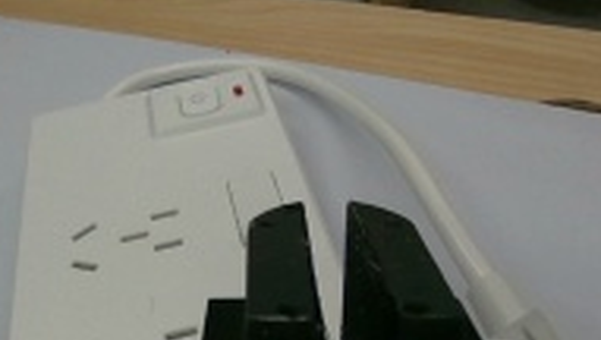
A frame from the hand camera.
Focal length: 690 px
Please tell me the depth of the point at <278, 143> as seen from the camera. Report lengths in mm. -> 213 mm
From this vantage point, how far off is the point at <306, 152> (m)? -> 0.249 m
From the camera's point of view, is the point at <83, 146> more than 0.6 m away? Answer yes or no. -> no
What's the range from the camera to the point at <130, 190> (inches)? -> 7.9 in
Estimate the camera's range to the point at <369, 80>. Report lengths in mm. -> 279 mm
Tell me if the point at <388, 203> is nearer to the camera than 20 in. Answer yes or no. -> yes
